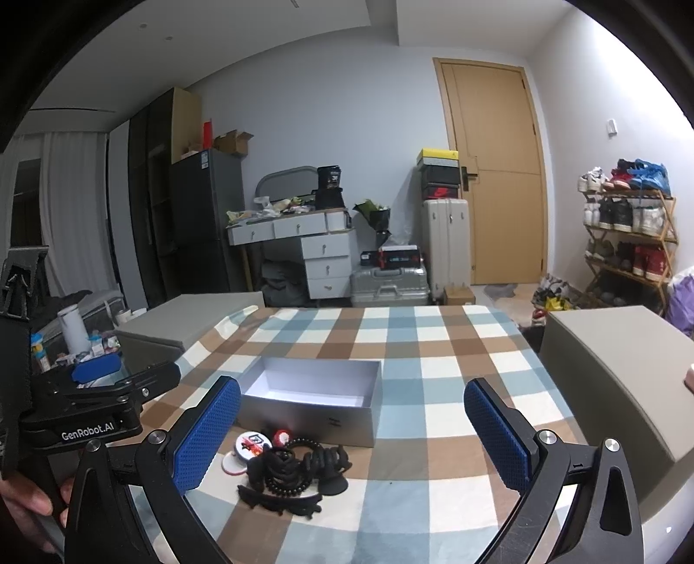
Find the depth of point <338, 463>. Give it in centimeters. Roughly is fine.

Approx. 22 cm

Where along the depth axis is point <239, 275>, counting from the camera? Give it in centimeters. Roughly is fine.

Approx. 213 cm

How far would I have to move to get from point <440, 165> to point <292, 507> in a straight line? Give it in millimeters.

Approx. 1903 mm

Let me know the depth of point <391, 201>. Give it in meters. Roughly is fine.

Approx. 2.09 m

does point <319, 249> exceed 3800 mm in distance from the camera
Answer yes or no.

No

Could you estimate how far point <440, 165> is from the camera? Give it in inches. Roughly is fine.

Approx. 62 in

